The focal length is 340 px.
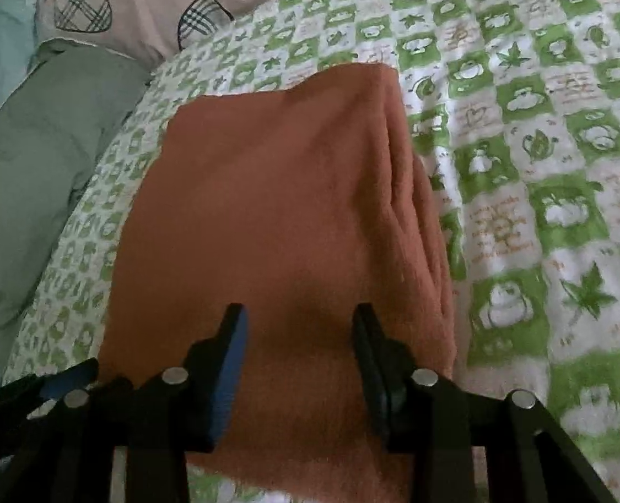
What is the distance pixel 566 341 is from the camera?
0.350 ft

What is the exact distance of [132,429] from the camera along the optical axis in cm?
6.0

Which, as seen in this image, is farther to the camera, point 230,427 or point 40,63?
point 40,63

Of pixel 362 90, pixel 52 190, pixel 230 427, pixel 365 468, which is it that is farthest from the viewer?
pixel 52 190

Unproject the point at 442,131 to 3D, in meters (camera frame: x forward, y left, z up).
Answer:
(0.212, -0.092, 0.081)

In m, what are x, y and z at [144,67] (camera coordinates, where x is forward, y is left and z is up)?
(0.536, 0.325, 0.357)

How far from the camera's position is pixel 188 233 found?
0.21 metres

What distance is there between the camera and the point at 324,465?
11.4cm

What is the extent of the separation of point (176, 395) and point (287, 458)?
0.07 m

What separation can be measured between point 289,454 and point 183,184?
0.666 ft

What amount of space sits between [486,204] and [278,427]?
15.2cm

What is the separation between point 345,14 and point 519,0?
0.20 m

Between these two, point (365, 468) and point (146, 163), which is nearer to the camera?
point (365, 468)

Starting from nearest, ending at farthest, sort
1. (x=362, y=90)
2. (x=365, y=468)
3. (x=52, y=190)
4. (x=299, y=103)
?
(x=365, y=468), (x=362, y=90), (x=299, y=103), (x=52, y=190)

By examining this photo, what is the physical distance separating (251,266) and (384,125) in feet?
0.36

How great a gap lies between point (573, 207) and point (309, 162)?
152 millimetres

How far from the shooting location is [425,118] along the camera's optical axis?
227 millimetres

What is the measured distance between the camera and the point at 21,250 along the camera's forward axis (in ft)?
1.32

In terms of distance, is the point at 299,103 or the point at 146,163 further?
the point at 146,163

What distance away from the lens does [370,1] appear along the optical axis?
304mm

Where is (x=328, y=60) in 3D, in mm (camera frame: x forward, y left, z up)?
(293, -19, 185)

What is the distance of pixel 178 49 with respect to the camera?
0.50m

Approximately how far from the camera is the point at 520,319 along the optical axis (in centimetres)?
12.7
